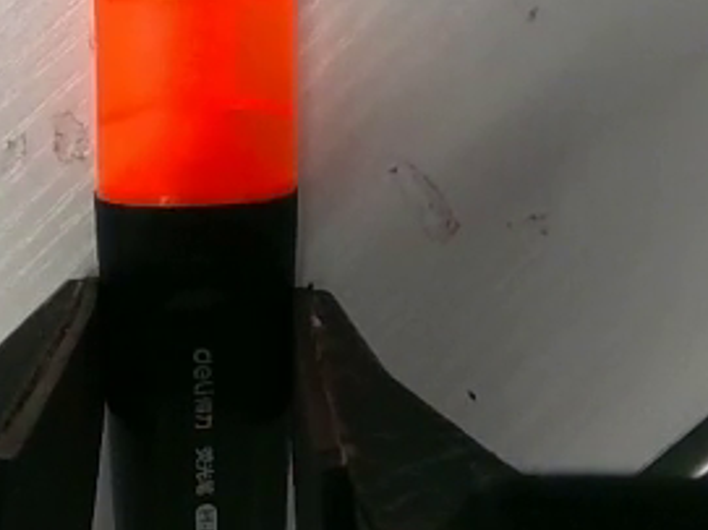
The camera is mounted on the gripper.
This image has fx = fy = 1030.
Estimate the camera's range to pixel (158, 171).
12.7 centimeters

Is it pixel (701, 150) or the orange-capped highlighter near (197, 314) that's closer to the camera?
the orange-capped highlighter near (197, 314)

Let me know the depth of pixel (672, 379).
16.8 centimeters

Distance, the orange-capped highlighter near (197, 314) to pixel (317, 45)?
4.2 centimeters

